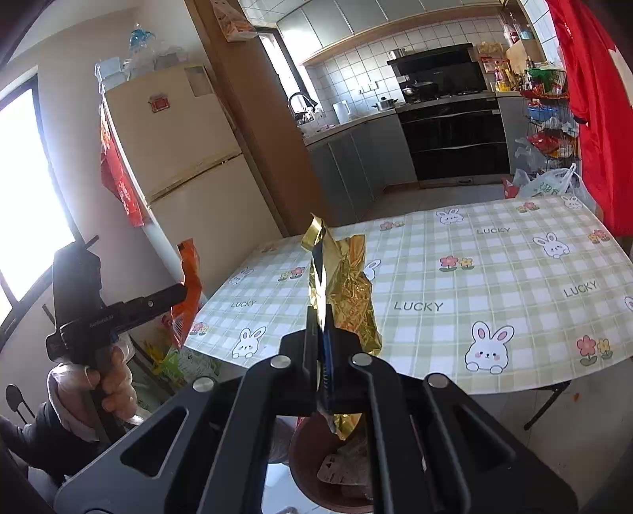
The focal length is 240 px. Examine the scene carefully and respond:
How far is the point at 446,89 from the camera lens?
1.707m

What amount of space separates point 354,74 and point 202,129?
2245 mm

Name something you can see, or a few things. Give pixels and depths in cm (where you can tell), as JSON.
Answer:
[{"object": "brown trash bin", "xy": [301, 455], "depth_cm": 35.6}, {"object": "oven", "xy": [455, 135], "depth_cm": 164.1}, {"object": "orange packet", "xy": [190, 285], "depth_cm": 21.3}, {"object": "fridge", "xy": [186, 158], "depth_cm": 77.8}, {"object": "crumpled gold foil wrapper", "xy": [348, 289]}]

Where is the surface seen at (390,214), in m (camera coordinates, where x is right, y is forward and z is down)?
(0.596, 1.896, -0.313)

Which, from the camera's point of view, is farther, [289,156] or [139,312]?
[289,156]

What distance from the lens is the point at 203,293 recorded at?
86.5 cm

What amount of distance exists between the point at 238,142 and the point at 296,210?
16.77 inches

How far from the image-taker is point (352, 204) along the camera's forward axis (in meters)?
1.771

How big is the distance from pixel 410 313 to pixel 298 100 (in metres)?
2.360

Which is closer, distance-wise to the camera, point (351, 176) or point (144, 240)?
point (144, 240)

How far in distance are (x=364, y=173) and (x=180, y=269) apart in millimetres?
1600

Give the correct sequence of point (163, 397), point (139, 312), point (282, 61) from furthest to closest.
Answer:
point (282, 61)
point (163, 397)
point (139, 312)

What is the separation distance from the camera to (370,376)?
71mm

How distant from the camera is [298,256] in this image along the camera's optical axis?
0.791m

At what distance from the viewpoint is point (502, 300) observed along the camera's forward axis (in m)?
0.334

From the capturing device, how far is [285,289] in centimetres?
65.3

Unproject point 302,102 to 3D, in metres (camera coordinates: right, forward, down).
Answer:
(-0.151, 2.125, -1.532)

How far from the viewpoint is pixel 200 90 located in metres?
0.772
